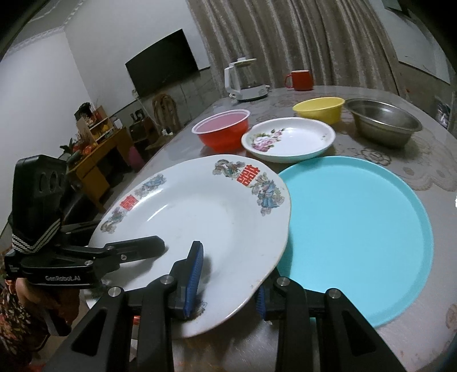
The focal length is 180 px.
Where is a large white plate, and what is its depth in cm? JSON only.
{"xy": [194, 212], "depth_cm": 17.3}
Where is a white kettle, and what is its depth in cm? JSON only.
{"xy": [246, 80], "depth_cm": 56.1}
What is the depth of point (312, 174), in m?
0.200
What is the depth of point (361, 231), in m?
0.127
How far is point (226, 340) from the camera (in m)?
0.104
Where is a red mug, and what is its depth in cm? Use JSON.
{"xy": [298, 80], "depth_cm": 55.1}
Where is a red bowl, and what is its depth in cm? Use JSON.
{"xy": [221, 132], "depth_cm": 28.1}
